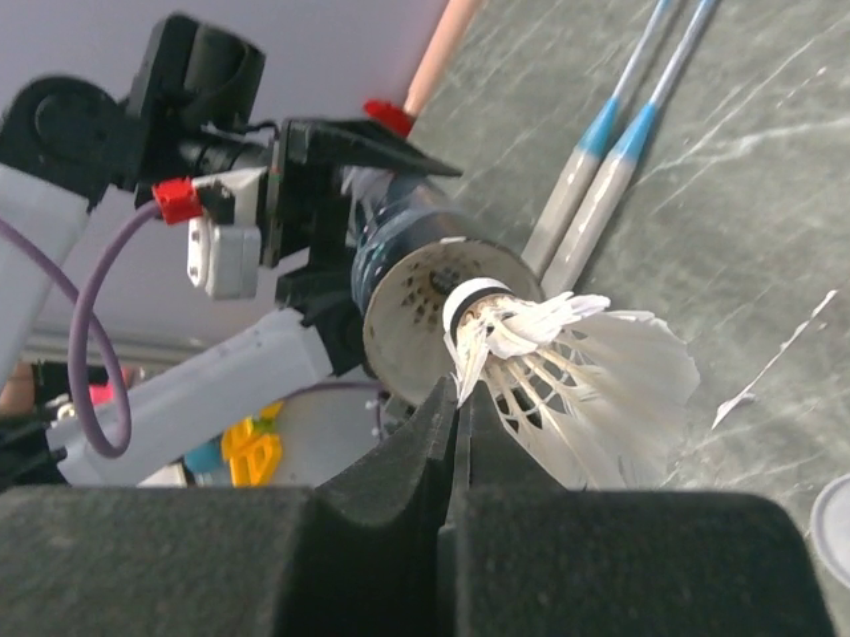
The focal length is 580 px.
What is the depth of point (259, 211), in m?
0.35
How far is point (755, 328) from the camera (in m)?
0.37
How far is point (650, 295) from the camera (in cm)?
43.3
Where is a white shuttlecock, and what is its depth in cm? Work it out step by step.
Position in the image: (585, 368)
Endpoints: (448, 349), (683, 423)
Size in pixels = √((683 − 448)² + (423 − 349)²) = 246 px
Actual size ≈ 7.0 cm
Depth = focal length × actual size / size in pixels = 580 × 7.0 / 246 = 16.5 cm
